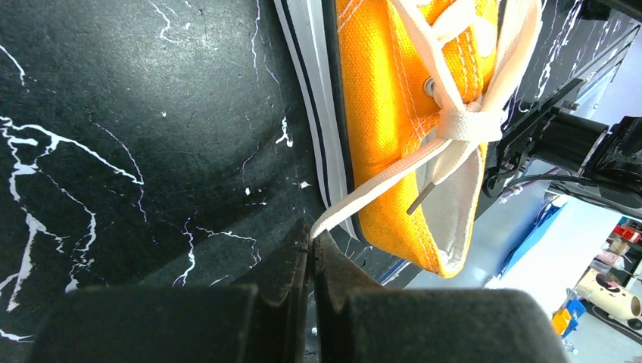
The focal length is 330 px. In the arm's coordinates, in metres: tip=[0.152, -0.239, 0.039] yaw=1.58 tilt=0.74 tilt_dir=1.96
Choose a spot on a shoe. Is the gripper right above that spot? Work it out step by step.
Shoe: at (411, 73)
Spot straight below the gripper: (277, 196)
Error right in the picture ~ 0.035 m
Error up in the picture ~ 0.065 m
Picture right, in the arm's axes = (cos(yaw), sin(yaw)) = (cos(1.58), sin(1.58)) = (-0.009, 1.000)
Picture up, in the arm's axes = (-sin(yaw), cos(yaw)) = (-1.000, -0.009)
Move = error right * picture right + error up * picture up = 0.035 * (-0.009, 1.000) + 0.065 * (-1.000, -0.009) = (-0.065, 0.034) m
Target = tip + move = (0.152, -0.239) + (-0.065, 0.034) = (0.087, -0.205) m
Distance to move = sqrt((-0.065)**2 + 0.034**2) = 0.073 m
Lined up (within 0.02 m)? 0.073 >= 0.02, so no
